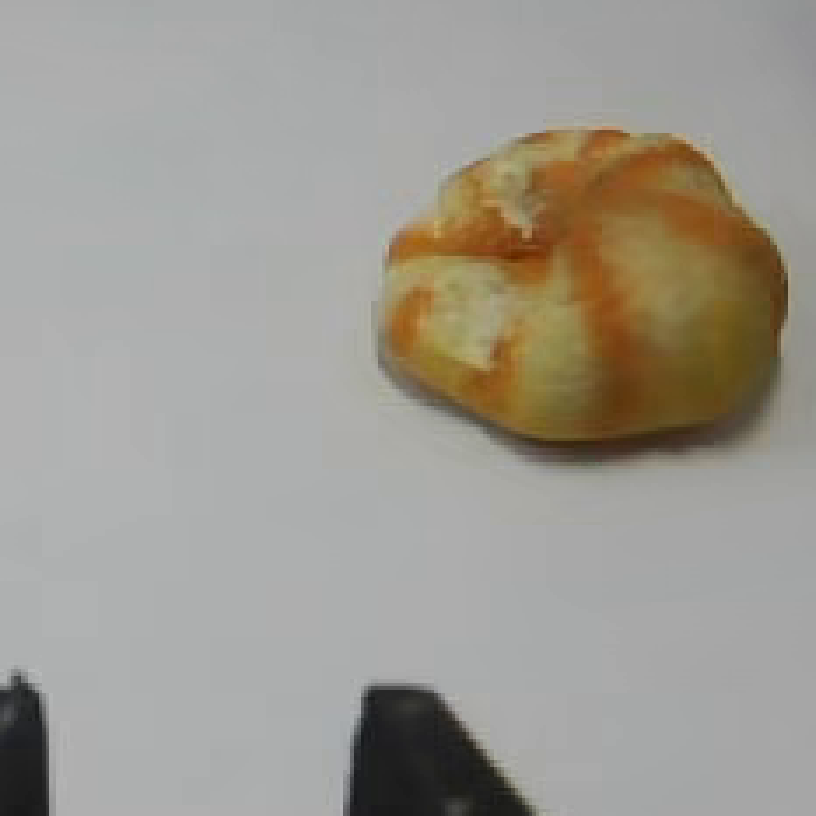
the bread roll real width (millimeters): 93
